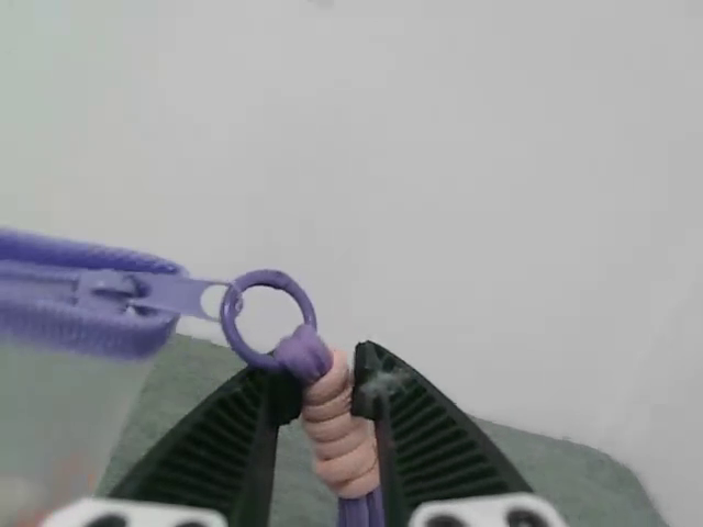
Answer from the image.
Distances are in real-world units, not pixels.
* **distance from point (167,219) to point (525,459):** 0.424 m
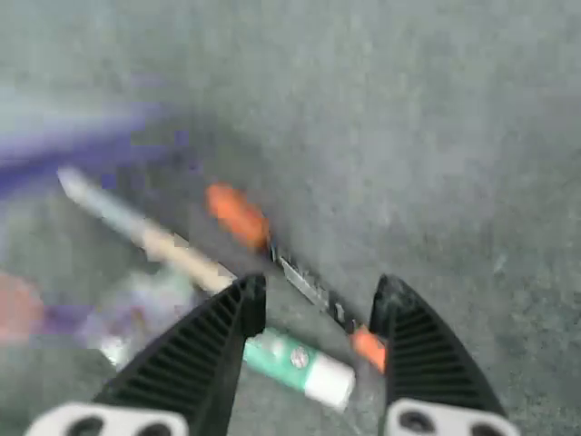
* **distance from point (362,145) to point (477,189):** 0.072 m
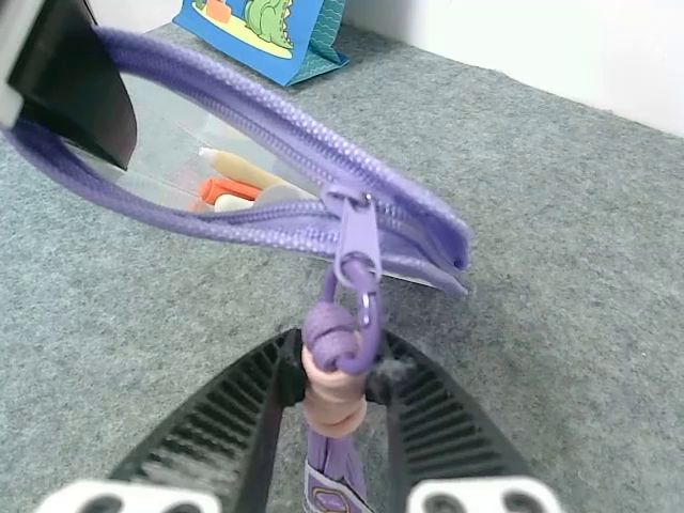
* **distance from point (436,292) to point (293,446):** 0.120 m
